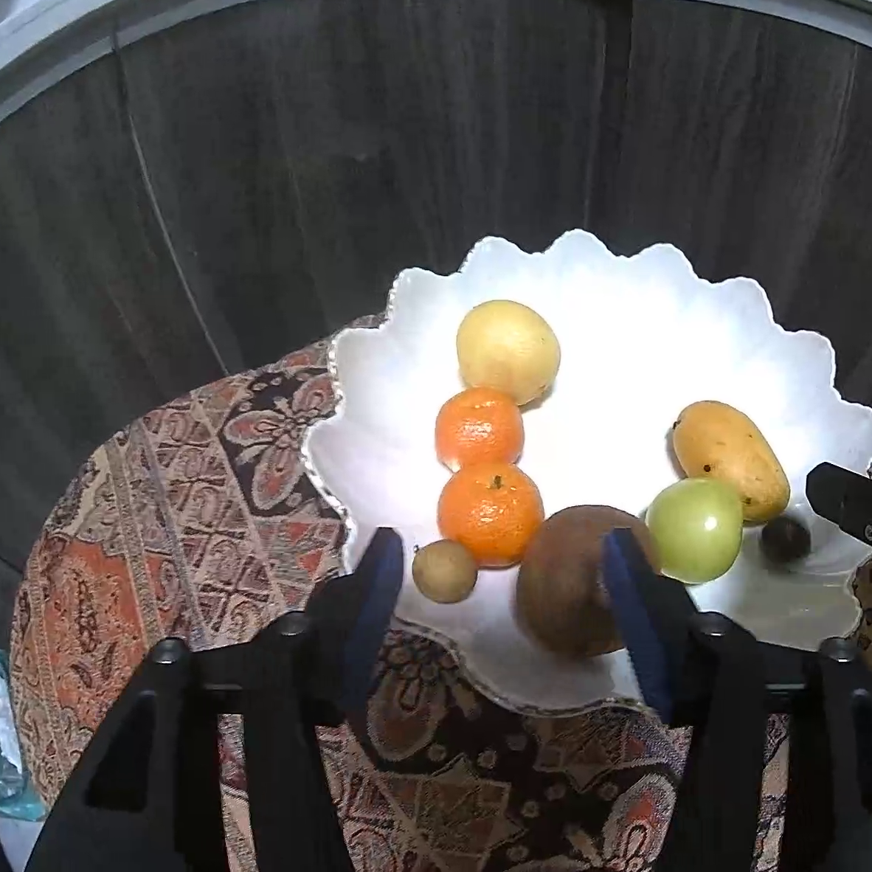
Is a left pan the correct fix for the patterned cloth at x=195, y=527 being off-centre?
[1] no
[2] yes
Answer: 2
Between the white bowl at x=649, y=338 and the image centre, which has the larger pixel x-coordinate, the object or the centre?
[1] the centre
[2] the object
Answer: 2
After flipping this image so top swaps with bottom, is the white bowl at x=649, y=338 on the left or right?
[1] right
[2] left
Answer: 1
